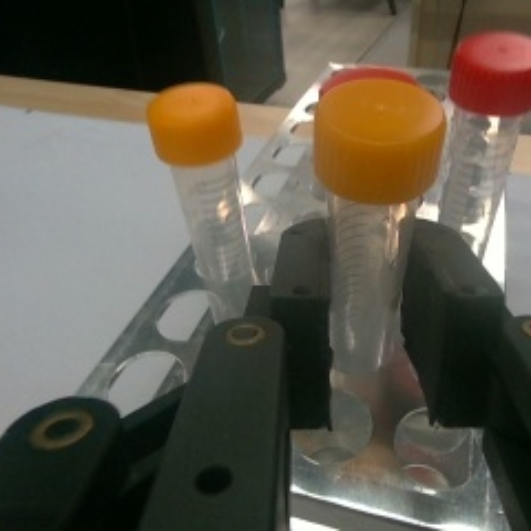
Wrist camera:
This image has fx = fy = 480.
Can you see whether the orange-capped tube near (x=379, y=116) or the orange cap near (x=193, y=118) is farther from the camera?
The orange cap.
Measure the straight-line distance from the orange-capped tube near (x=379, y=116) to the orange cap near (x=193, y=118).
5 centimeters.
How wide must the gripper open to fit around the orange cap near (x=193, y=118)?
2 centimeters.
